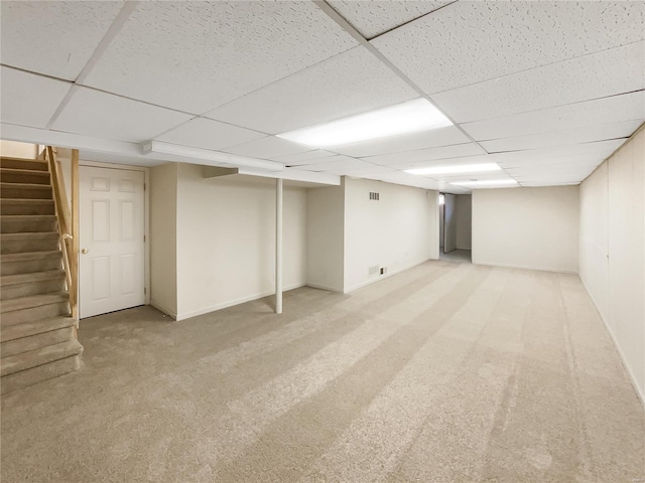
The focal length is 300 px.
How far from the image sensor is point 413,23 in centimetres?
104

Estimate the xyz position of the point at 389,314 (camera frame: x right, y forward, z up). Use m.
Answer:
(0.99, 4.40, -1.08)

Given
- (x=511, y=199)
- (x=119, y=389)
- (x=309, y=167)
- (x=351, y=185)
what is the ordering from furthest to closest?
(x=511, y=199)
(x=351, y=185)
(x=309, y=167)
(x=119, y=389)

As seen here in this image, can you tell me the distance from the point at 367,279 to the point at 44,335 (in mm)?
4910

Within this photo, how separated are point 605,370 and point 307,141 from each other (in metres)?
3.56

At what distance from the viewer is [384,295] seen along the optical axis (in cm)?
540

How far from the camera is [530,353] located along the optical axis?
10.4 feet

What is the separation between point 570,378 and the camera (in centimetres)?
270

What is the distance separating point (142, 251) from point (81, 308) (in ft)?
3.52

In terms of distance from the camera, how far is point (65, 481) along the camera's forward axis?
1.66m

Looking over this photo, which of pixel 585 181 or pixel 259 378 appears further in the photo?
pixel 585 181

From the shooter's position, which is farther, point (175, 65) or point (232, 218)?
point (232, 218)

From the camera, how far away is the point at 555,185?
727 cm

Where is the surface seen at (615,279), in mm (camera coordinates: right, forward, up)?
(3391, 3439, -438)

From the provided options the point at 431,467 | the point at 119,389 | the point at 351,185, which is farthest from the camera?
the point at 351,185

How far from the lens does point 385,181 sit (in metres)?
6.46

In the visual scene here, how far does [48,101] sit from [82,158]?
98.6 inches

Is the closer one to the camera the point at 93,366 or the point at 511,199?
the point at 93,366

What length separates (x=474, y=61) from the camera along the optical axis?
130 cm

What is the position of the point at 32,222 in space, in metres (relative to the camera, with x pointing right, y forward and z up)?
(-3.48, 3.57, 0.22)

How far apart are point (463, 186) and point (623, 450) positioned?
6505 millimetres

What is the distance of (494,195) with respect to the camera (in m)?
8.25

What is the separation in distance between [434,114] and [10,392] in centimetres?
399
